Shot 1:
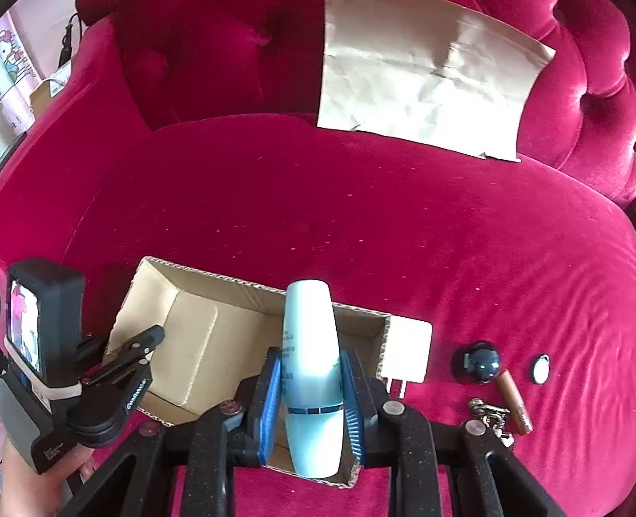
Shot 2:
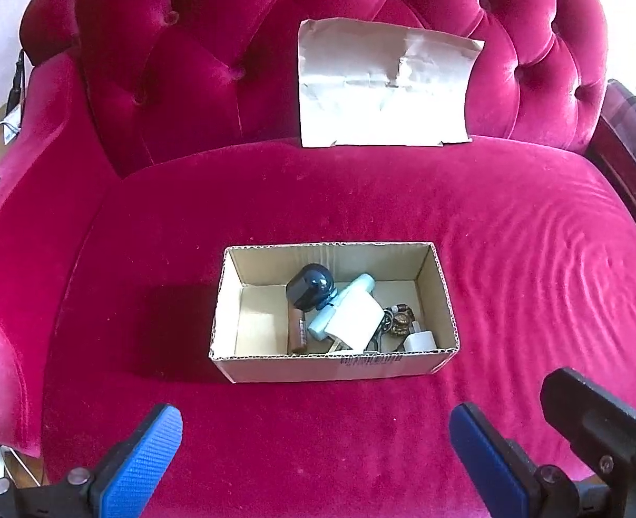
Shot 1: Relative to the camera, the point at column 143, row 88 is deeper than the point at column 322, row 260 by 11.1 cm.
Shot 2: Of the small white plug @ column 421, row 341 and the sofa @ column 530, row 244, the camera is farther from the sofa.
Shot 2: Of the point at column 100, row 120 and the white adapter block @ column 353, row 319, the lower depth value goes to the white adapter block @ column 353, row 319.
